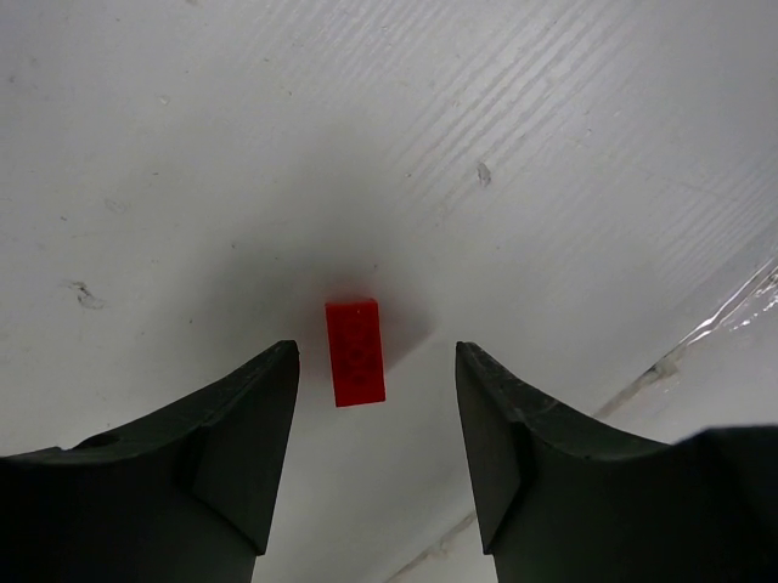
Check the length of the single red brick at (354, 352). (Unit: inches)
1.3
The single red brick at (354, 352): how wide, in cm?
1.5
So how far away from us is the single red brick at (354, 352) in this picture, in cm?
14.3
